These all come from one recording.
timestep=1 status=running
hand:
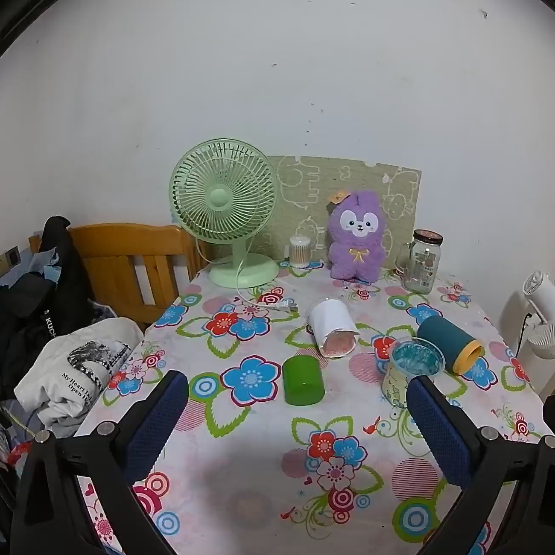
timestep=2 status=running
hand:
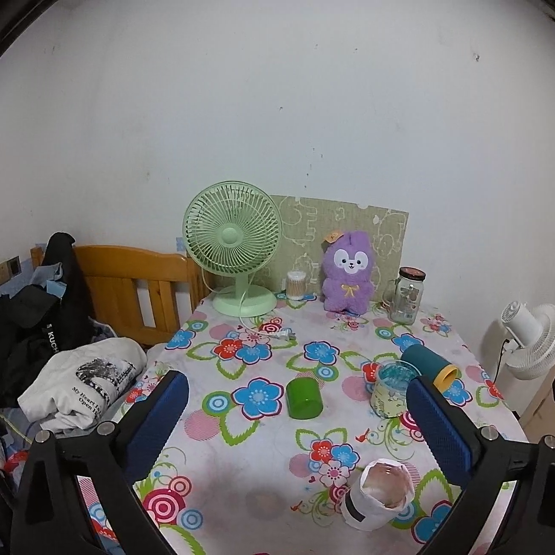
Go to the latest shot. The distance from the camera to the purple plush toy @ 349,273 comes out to 67 centimeters.
